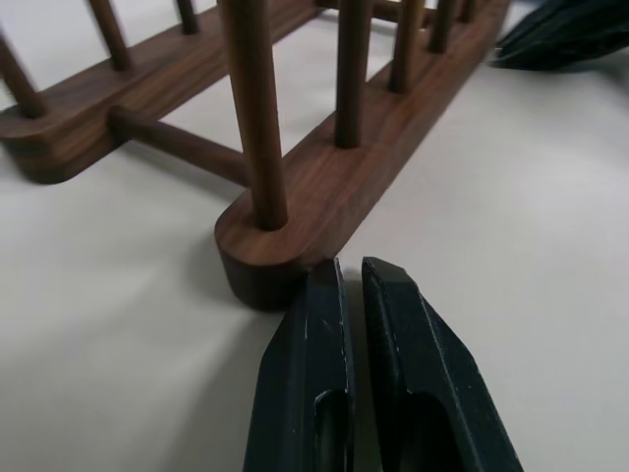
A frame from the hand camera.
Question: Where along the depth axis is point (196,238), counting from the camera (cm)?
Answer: ~11.6 cm

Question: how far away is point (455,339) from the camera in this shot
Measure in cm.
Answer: ~6.9 cm

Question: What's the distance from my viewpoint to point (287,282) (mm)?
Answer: ~91 mm

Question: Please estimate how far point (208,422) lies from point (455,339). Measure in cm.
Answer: ~5.3 cm

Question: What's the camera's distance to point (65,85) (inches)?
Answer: ~5.8 in

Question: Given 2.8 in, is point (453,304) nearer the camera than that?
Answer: nope

